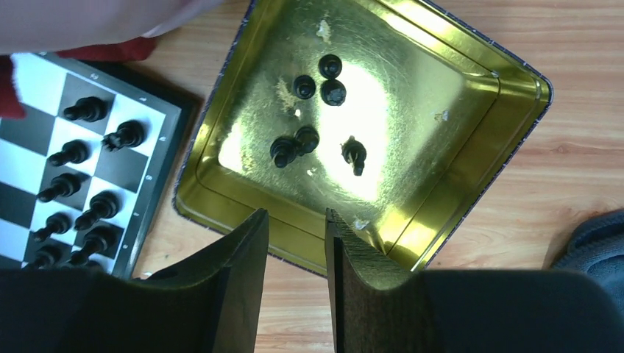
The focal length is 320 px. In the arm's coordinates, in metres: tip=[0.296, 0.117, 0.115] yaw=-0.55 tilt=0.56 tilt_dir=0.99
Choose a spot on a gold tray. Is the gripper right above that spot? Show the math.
Gold tray: at (447, 102)
Spot straight below the gripper: (299, 163)
Offset right in the image ≈ 0.105 m
Offset up in the image ≈ 0.045 m
Image right, in the arm's axes = (cos(yaw), sin(yaw)) = (cos(-0.55), sin(-0.55)) = (0.853, -0.523)
Image up, in the arm's axes = (-sin(yaw), cos(yaw)) = (0.523, 0.853)
Move = offset right · image right + offset up · image up = 0.105 · (0.853, -0.523) + 0.045 · (0.523, 0.853) = (0.113, -0.017) m
Goal = tip + move = (0.296, 0.117) + (0.113, -0.017) = (0.409, 0.100) m
Distance to move = √(0.113² + (-0.017)²) = 0.114 m
Lined up (within 0.02 m)? 0.114 ≥ 0.02, so no
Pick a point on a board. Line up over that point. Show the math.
Board: at (126, 172)
Spot straight below the gripper: (299, 163)
Offset right in the image ≈ -0.121 m
Offset up in the image ≈ -0.002 m
Image right, in the arm's axes = (cos(yaw), sin(yaw)) = (cos(-0.55), sin(-0.55)) = (0.853, -0.523)
Image up, in the arm's axes = (-sin(yaw), cos(yaw)) = (0.523, 0.853)
Move = offset right · image right + offset up · image up = -0.121 · (0.853, -0.523) + (-0.002) · (0.523, 0.853) = (-0.104, 0.062) m
Goal = tip + move = (0.296, 0.117) + (-0.104, 0.062) = (0.192, 0.179) m
Distance to move = √((-0.104)² + 0.062²) = 0.121 m
Lined up before moving (within 0.02 m)? 0.121 ≥ 0.02, so no
